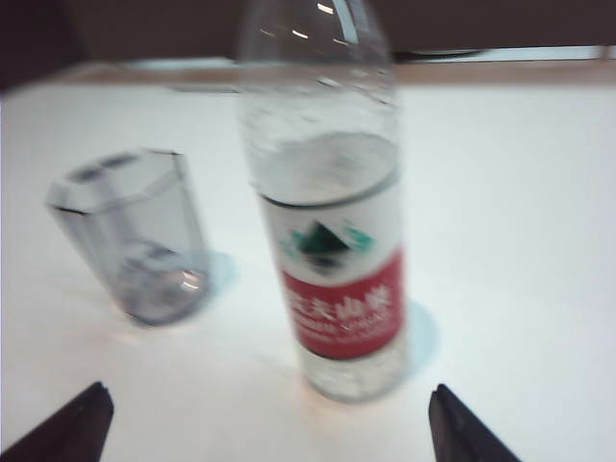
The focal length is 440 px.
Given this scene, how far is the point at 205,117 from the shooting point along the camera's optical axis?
2.130ft

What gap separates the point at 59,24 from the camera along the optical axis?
0.96 meters

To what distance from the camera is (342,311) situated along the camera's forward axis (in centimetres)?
19.4

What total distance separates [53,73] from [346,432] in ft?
3.59

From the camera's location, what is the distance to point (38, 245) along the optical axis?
0.42 metres

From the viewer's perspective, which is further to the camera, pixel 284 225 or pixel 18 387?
pixel 18 387

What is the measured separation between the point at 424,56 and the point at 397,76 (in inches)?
3.46

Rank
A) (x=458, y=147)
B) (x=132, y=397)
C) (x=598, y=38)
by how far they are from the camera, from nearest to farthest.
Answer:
(x=132, y=397)
(x=458, y=147)
(x=598, y=38)

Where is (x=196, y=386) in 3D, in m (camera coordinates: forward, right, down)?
(0.259, -0.069, 0.092)

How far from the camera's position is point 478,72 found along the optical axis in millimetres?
618

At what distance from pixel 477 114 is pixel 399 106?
99mm

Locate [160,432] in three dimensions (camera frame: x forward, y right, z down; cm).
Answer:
(23.7, -8.3, 11.0)

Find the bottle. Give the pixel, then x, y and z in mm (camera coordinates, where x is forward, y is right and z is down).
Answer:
(332, 222), at (166, 7, -3)

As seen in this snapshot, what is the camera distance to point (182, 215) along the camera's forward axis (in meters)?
0.28

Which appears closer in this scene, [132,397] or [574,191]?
[132,397]

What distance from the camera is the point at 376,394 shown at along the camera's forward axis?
23.4 centimetres

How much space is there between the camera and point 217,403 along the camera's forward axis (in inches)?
9.73

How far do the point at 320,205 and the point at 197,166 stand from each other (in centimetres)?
38.2
